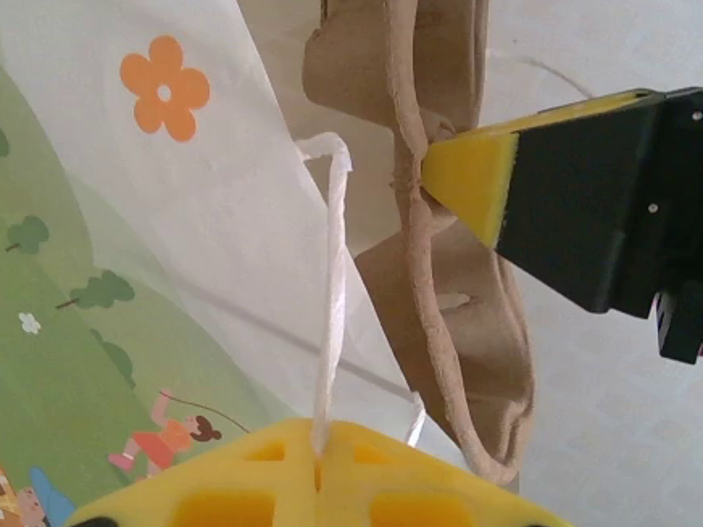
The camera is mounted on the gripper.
### please estimate depth for the point at (521,0)
Use centimeters. Answer in JSON.
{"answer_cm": 54.2}

### Quick check: how far is the point at (479,519) from the point at (270,147)? Use centimeters. Answer in JSON.
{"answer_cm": 10.3}

### At what distance from the camera does the point at (307,526) appear? Use centimeters. Answer in JSON.
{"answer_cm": 6.4}

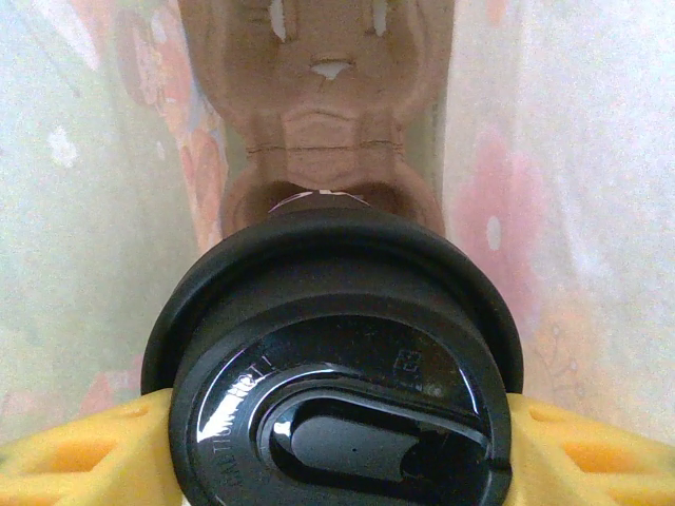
### please estimate depth for the point at (471,287)
Use centimeters. Answer in JSON.
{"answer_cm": 9.1}

### Quick check: how far is the point at (348,432) from the point at (334,401)? Use centimeters. Answer in JSON.
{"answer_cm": 0.7}

### At what distance from the camera does the point at (348,432) appear? Use centimeters. Answer in JSON.
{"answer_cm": 7.6}

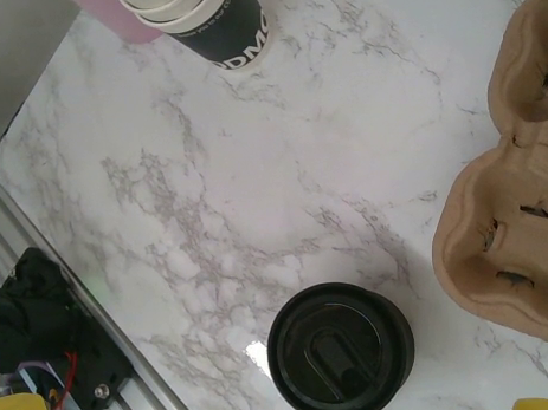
### please estimate depth for the point at (521,319)
Use centimeters. Answer in JSON.
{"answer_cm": 25.8}

### Quick check: how far is the point at (168,96) from the point at (24,253)? Use centimeters. Answer in JSON.
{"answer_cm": 23.9}

### At what distance from the camera does the point at (168,96) appear? Use centimeters. Answer in JSON.
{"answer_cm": 48.6}

